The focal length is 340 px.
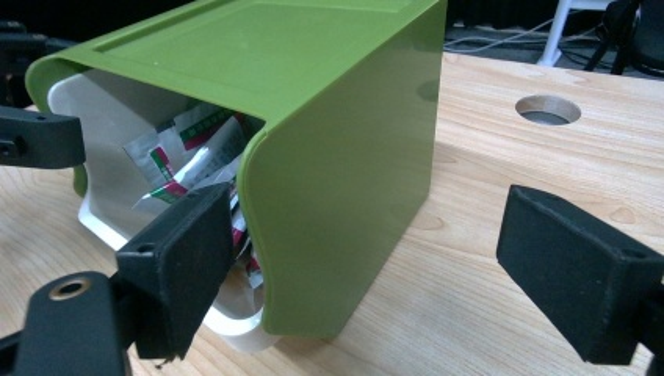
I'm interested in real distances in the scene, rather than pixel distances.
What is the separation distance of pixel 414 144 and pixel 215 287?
0.130 metres

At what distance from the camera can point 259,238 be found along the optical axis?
0.092 metres

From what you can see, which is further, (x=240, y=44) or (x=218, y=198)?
(x=240, y=44)

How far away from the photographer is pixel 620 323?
0.063 meters

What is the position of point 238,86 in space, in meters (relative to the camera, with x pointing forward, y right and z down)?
(0.110, -0.030, -0.033)

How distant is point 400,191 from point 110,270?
194 millimetres

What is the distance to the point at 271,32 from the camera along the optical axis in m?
0.151

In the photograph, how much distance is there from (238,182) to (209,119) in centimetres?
12.6

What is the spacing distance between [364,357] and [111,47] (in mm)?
191

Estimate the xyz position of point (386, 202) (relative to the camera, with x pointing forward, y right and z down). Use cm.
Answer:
(16.9, 2.7, 0.8)

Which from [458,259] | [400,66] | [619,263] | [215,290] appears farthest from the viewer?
[458,259]

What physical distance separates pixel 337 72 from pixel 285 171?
3.6 cm

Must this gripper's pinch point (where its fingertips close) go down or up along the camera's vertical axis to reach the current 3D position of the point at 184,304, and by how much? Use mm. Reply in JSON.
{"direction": "down", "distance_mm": 17}

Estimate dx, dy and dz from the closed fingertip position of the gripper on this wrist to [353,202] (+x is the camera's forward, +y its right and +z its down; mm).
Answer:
(26, 0, 0)

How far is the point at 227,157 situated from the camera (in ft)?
0.611

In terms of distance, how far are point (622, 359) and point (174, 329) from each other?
0.284 ft

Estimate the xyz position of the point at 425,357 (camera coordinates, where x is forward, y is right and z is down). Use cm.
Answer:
(16.1, 4.5, 8.1)

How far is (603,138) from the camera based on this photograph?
0.259 meters

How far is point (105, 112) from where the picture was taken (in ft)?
0.563

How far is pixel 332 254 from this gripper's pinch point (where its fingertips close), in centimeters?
3.3

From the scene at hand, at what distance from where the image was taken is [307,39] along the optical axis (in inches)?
5.41

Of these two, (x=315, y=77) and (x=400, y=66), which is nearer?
(x=315, y=77)

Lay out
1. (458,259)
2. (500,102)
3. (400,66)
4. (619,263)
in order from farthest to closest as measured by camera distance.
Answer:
(500,102) > (458,259) > (400,66) > (619,263)

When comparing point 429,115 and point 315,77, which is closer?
point 315,77

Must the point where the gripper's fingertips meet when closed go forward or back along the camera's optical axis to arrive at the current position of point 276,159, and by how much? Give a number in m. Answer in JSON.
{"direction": "back", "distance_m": 0.023}

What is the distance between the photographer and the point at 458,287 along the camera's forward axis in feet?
0.607

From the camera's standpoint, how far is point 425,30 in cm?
14.7
